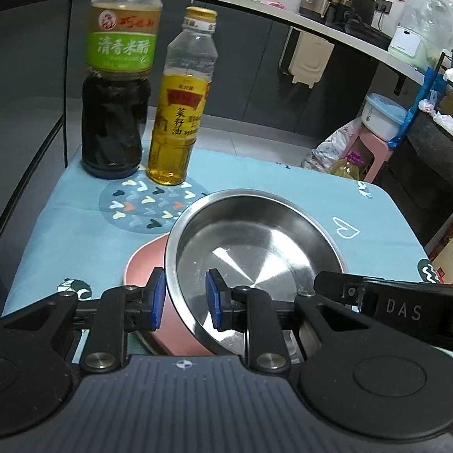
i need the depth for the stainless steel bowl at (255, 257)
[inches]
8in
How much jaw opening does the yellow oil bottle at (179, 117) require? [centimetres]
5cm
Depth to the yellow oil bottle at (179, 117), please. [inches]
12in
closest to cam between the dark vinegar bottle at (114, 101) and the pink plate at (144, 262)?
The pink plate
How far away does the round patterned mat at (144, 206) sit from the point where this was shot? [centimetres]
33cm
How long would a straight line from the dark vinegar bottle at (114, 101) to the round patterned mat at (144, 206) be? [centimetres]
12cm
